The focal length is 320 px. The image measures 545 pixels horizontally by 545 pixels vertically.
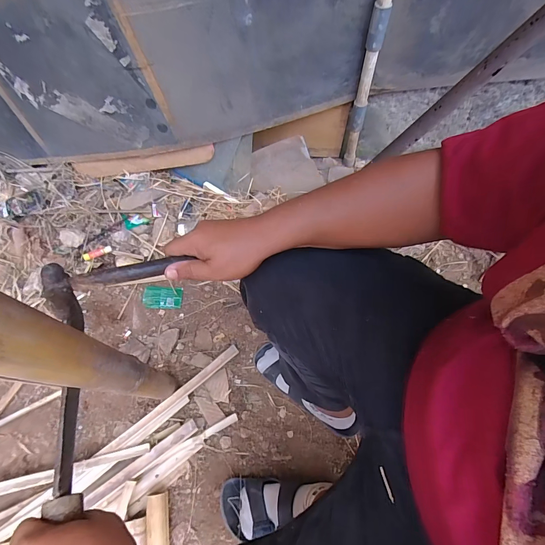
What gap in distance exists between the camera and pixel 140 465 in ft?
2.111

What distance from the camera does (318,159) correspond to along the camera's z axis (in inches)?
39.91

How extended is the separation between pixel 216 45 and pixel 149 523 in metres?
0.933

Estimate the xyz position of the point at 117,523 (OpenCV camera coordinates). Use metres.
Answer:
(-0.131, 0.212, 0.274)

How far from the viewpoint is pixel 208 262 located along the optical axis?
366 mm

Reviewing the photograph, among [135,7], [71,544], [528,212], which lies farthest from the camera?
[135,7]

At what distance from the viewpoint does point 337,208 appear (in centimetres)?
36.6

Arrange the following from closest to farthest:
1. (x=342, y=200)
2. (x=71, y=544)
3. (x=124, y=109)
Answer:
(x=71, y=544), (x=342, y=200), (x=124, y=109)

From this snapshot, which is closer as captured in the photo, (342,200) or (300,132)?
(342,200)

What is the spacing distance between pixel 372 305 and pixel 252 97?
23.82 inches

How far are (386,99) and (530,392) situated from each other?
32.50 inches

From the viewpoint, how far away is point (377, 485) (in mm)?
347

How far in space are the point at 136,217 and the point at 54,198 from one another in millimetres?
269

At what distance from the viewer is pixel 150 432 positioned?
0.681 metres

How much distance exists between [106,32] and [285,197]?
0.534 metres

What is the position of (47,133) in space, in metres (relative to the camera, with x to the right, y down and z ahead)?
(-0.628, -0.386, 0.902)

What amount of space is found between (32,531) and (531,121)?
1.679 feet

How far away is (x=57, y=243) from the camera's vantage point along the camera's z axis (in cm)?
90.5

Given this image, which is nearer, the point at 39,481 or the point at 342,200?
the point at 342,200

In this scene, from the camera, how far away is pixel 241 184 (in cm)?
91.9

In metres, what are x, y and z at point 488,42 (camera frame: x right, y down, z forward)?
(0.487, -0.519, 0.731)

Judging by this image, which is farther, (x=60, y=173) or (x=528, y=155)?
(x=60, y=173)

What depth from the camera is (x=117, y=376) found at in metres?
0.408
